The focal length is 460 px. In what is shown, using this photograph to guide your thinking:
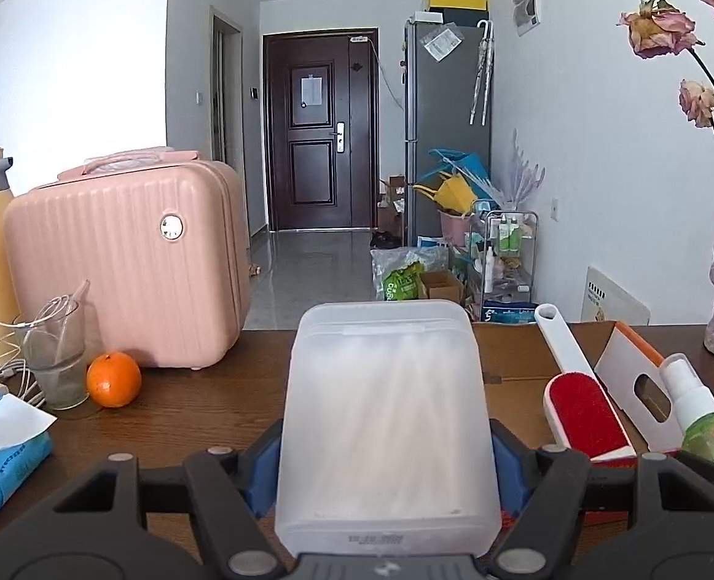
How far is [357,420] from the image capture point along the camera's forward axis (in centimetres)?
12.1

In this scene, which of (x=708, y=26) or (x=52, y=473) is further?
(x=708, y=26)

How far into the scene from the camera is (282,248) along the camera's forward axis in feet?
13.816

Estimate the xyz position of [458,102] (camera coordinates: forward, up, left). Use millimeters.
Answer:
(2811, 1248, -647)

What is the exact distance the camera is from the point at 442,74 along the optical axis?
2.752 meters

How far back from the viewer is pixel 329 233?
4.752m

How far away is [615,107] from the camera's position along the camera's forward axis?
1208 millimetres

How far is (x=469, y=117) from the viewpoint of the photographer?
9.313 feet

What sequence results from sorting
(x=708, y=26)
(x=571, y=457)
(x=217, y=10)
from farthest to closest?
(x=217, y=10) > (x=708, y=26) > (x=571, y=457)

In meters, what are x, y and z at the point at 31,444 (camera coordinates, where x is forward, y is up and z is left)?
(0.328, -0.135, 0.304)

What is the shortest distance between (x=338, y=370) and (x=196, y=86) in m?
3.350

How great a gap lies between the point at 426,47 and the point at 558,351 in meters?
2.830

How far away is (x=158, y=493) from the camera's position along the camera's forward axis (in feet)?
0.289

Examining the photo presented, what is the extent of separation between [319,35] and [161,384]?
15.129ft

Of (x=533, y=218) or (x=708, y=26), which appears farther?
(x=533, y=218)

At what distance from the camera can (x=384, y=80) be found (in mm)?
4341

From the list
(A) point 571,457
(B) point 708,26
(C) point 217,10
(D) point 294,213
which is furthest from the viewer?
(D) point 294,213

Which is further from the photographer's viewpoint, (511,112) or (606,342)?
(511,112)

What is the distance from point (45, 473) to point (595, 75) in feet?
5.735

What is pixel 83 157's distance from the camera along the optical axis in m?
2.488

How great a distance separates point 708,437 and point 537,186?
2.064 m

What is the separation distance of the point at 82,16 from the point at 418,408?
10.783 ft

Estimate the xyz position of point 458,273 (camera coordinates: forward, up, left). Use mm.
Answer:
(2502, 96, -560)
